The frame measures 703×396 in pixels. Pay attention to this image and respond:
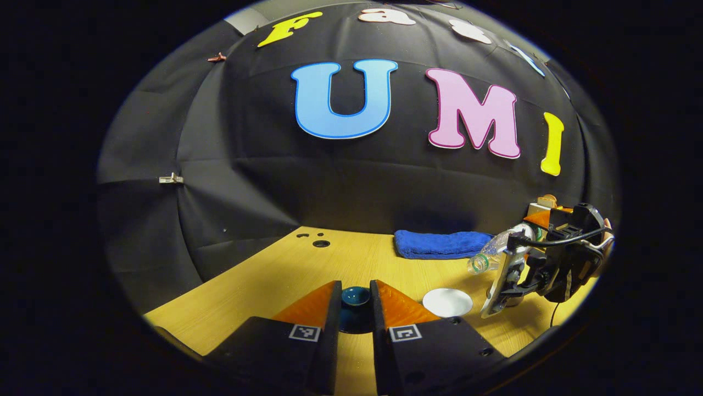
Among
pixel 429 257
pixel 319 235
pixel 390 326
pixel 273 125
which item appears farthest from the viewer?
pixel 319 235

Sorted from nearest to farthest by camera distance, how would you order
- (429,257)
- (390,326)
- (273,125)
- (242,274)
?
(390,326), (242,274), (429,257), (273,125)

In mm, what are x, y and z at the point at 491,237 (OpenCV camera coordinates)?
(451, 135, 413)

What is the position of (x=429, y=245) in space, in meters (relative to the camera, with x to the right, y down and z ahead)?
(0.221, 0.146, 0.445)

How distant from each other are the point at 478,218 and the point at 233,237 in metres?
0.91

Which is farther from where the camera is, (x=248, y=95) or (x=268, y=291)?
(x=248, y=95)

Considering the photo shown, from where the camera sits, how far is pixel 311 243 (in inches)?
19.65

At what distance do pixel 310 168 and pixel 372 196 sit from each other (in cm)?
21.3

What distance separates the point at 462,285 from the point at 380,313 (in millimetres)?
300

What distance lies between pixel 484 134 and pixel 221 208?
3.052 ft

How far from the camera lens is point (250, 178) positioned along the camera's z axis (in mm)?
547

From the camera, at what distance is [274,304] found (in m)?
0.21

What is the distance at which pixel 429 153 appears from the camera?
0.43 meters

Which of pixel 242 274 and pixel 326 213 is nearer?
pixel 242 274

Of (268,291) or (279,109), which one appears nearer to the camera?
(268,291)

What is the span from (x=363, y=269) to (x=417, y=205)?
273 mm

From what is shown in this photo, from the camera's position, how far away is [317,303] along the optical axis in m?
0.10

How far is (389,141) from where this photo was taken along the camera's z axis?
44.0 cm

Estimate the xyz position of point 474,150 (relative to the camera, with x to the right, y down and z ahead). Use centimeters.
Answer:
(35.4, -16.1, 39.3)

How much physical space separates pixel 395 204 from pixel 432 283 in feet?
0.95

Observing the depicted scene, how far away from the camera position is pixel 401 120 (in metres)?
0.41

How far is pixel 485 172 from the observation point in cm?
40.6

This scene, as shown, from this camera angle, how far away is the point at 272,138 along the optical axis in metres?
0.48
